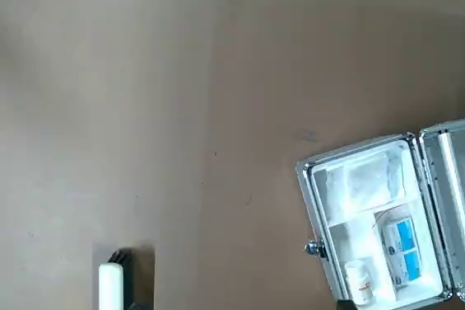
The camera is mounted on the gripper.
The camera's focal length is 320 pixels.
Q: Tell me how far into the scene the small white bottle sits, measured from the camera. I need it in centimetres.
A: 46.4 centimetres or so.
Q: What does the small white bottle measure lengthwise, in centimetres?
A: I'd say 6.5 centimetres.
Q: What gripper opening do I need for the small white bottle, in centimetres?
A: 3.3 centimetres, roughly.
